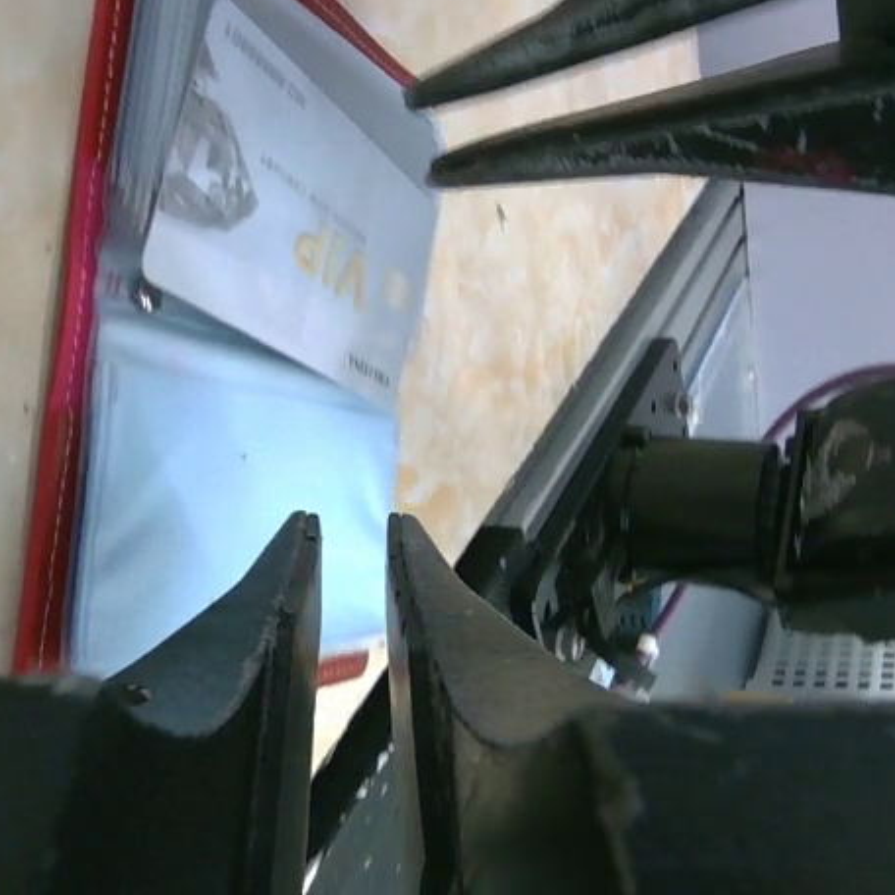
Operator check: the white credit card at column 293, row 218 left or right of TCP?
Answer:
left
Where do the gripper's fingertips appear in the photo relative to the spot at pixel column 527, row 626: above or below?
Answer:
above
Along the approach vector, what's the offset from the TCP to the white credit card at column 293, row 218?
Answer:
approximately 0.059m
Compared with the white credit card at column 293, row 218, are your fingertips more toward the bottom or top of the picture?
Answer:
bottom
